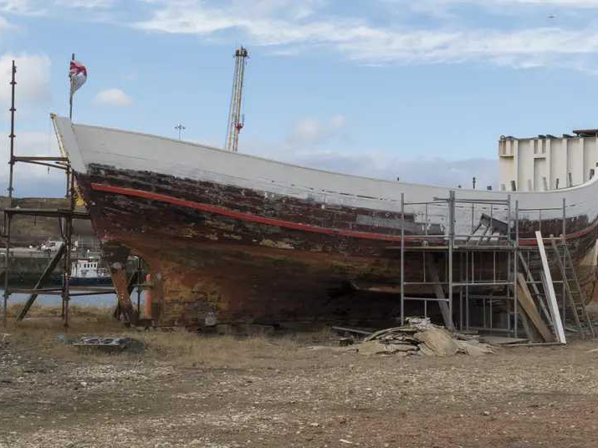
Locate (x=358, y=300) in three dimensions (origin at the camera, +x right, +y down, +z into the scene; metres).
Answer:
(1.03, 1.33, 13.60)

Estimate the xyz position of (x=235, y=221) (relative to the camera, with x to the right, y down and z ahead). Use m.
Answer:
(-0.95, -0.03, 11.75)

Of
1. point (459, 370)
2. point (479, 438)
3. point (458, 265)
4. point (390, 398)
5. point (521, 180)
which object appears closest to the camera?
point (479, 438)

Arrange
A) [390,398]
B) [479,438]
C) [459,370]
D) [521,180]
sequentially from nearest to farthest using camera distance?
[479,438]
[390,398]
[459,370]
[521,180]

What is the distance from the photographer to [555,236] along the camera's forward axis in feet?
51.0

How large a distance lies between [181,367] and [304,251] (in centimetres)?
349

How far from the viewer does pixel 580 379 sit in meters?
8.59

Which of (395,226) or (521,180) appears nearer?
(395,226)

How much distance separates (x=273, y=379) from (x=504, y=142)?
53.8 ft

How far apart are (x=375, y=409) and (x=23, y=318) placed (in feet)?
30.0

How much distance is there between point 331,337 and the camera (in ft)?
41.4

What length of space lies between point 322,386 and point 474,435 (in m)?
2.43

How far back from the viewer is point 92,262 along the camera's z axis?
2003 inches

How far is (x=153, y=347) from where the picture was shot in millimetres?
10419

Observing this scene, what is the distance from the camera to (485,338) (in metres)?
12.3

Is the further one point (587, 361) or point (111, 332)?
point (111, 332)

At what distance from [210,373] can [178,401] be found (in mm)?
1722

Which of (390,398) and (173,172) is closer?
(390,398)

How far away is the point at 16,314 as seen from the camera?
1495 centimetres

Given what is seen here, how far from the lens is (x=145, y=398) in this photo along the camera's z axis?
24.4 feet

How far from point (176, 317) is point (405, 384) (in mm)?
4576

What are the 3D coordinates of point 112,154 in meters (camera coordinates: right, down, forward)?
(-2.69, -1.01, 11.30)

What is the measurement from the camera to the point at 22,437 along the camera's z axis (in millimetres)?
5798
